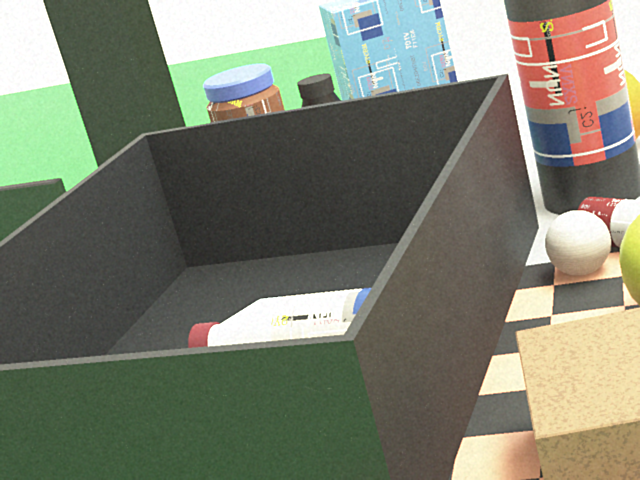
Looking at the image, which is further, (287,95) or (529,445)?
(287,95)

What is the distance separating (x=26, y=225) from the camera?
800 mm

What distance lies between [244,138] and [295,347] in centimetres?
43.5

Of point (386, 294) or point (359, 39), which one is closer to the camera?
point (386, 294)

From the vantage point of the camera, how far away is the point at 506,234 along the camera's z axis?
793 millimetres

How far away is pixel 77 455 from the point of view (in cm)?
58.2

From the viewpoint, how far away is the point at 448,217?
66.7 cm

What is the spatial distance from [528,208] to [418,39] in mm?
225

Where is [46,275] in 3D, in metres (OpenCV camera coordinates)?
(-0.185, 0.024, 0.812)

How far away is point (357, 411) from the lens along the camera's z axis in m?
0.522

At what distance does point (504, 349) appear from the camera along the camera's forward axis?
0.728m

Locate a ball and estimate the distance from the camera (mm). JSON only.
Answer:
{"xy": [577, 243], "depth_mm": 773}

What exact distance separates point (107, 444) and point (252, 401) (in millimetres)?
84

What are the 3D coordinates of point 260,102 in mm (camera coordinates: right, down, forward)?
(-47, -109, 954)

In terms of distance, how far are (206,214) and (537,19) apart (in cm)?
30.6

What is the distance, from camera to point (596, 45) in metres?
0.850

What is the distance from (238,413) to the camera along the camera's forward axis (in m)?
0.542

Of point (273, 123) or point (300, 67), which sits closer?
point (273, 123)
